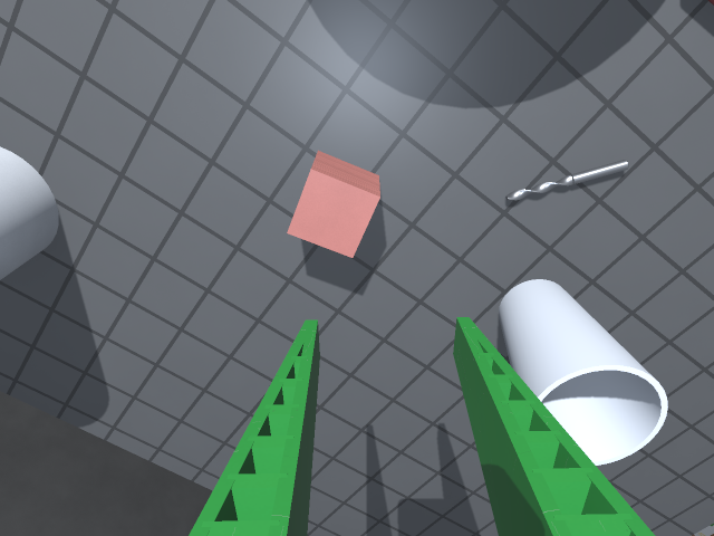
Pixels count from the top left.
(1) How far does point [610, 394] lie from the point of view of this shot, in mm?
Solution: Approx. 269mm
(2) the depth at point [454, 514], in mm?
Solution: Approx. 425mm
(3) Check whether the distance from the camera to the cube near [336, 204] is below 300mm. (yes/no)
Solution: Yes
(4) What's the depth of the cup near [573, 348] in this frame, in mm?
Solution: Approx. 237mm
(5) Please compare point [74, 197] and point [268, 20] and say which is nearer to the camera.
Solution: Point [268, 20]
(6) What's the distance to point [546, 104] from the camera position, in mm?
Solution: Approx. 263mm
